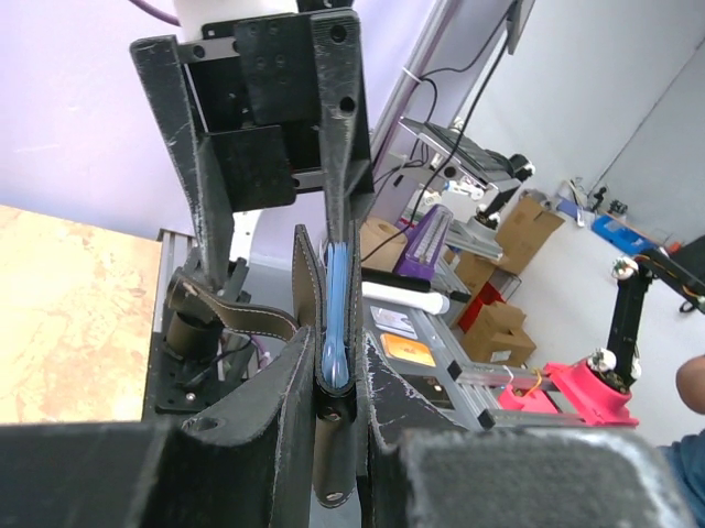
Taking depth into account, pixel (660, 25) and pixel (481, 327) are 74.6 in apart.
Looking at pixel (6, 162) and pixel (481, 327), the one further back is pixel (481, 327).
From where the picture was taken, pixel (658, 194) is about 97.0 in away.
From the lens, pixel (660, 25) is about 89.3 in away.
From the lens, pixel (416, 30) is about 26.9 in away.
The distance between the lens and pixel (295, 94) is 8.8 in.
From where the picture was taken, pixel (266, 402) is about 3.3 in away.
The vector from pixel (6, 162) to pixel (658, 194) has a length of 115.0 in.
